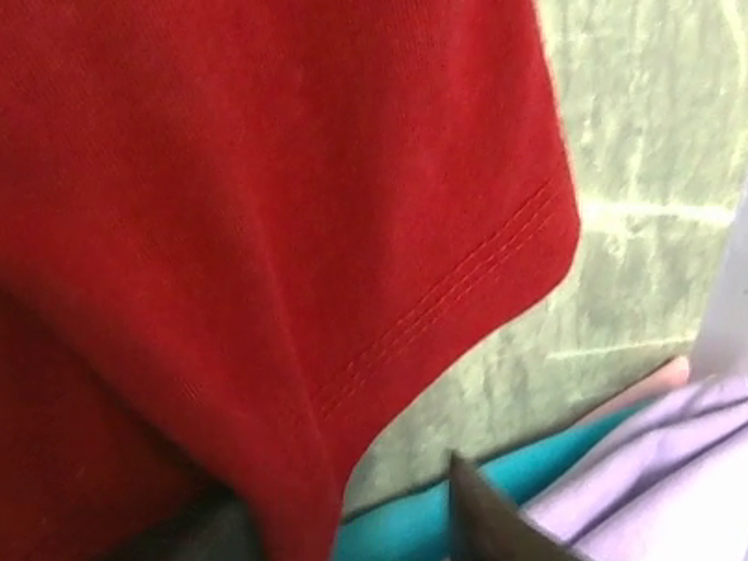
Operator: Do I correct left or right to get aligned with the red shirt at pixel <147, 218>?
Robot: left
